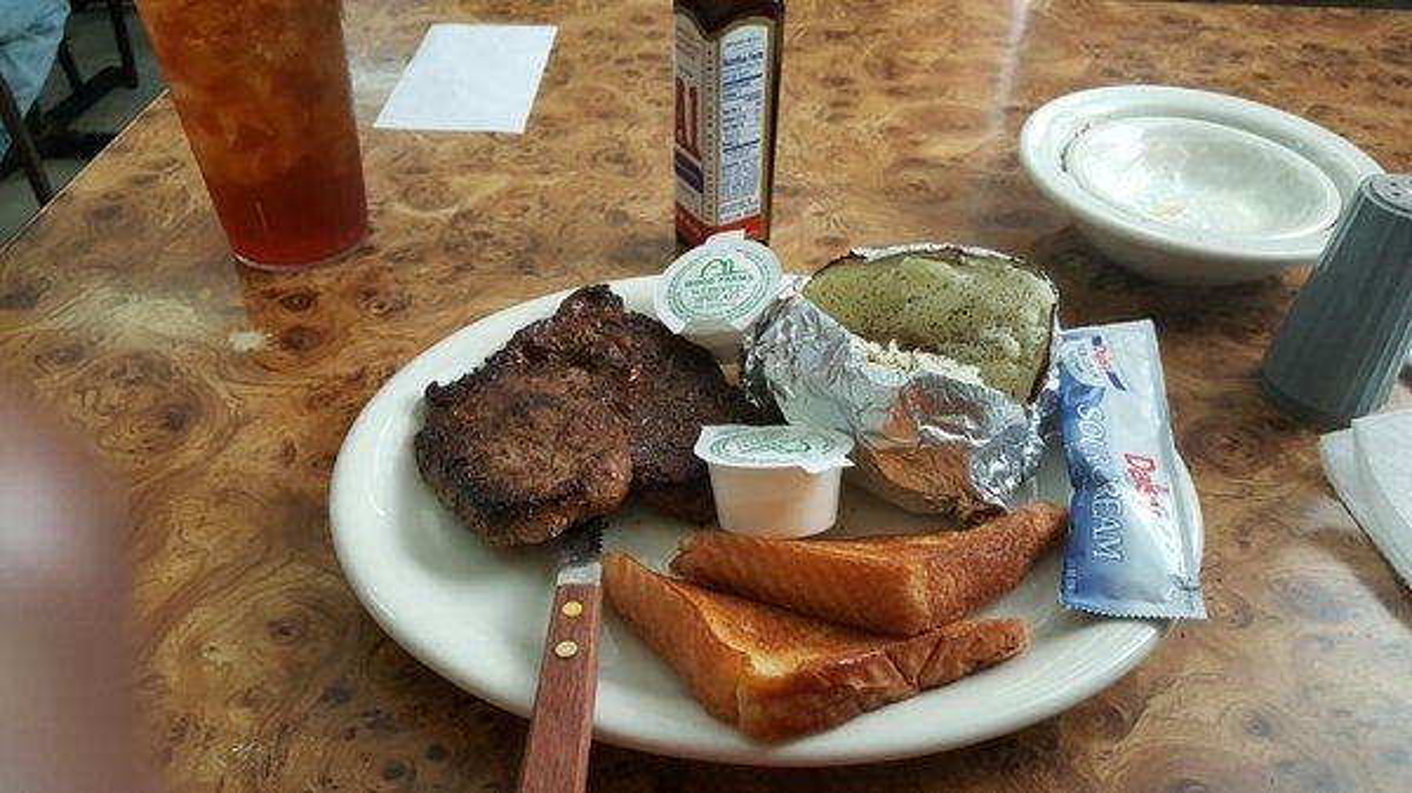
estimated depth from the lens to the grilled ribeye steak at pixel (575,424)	54.0 centimetres.
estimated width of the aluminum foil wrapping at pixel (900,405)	11.3 centimetres.
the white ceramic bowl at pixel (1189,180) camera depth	72.3 centimetres.
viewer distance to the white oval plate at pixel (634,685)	47.8 centimetres.
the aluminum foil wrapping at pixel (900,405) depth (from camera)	52.5 centimetres.
